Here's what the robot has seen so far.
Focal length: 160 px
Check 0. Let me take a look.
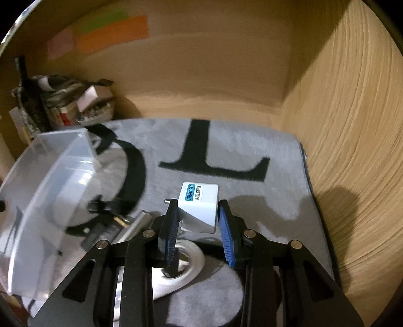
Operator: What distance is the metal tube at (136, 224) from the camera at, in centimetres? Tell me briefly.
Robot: 15.7 cm from the camera.
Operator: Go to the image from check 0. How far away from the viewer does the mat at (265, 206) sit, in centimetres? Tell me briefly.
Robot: Roughly 18.6 cm.
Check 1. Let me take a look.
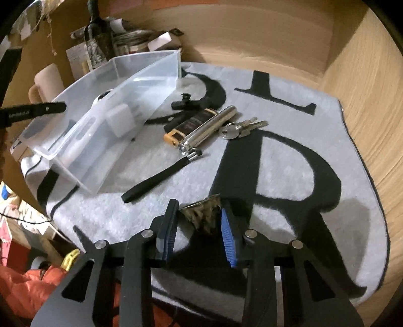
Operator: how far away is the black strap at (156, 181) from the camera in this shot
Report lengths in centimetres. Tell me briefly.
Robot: About 14.4 cm.
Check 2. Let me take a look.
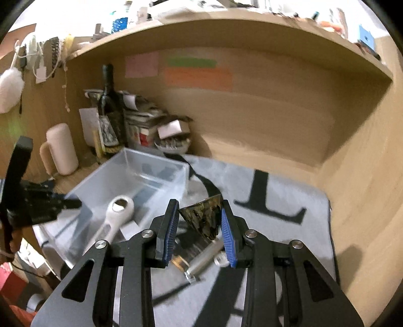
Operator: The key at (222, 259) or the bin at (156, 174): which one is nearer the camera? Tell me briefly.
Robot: The key is in front.
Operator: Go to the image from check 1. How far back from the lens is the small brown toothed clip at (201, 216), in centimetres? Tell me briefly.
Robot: Approximately 11.0 cm.
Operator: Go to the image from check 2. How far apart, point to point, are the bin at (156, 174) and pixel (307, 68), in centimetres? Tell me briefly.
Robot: Roughly 46.6 cm in a straight line.
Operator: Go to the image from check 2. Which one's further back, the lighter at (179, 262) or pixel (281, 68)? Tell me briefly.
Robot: It's pixel (281, 68).
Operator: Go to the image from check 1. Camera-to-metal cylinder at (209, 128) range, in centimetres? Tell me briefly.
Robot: The depth is 17.9 cm.
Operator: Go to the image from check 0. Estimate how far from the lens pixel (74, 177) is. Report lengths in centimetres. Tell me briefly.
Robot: Around 21.0 cm.
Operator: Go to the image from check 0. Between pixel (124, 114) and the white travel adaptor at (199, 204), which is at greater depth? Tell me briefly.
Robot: That would be pixel (124, 114).
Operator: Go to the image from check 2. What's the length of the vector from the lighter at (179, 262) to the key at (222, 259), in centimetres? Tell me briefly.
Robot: I'd say 6.7 cm.
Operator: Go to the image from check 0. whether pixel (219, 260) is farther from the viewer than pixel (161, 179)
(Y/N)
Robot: N.
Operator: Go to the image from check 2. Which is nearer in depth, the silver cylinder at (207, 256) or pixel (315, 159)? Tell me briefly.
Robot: It looks like the silver cylinder at (207, 256) is nearer.
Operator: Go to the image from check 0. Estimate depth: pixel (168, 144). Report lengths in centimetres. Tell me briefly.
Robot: I'd say 27.2 cm.
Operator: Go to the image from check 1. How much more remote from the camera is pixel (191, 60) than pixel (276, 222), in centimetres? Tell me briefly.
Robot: 28.6 cm behind.
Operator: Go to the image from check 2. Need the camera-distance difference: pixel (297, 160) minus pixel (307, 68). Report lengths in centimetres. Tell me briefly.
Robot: About 13.9 cm.
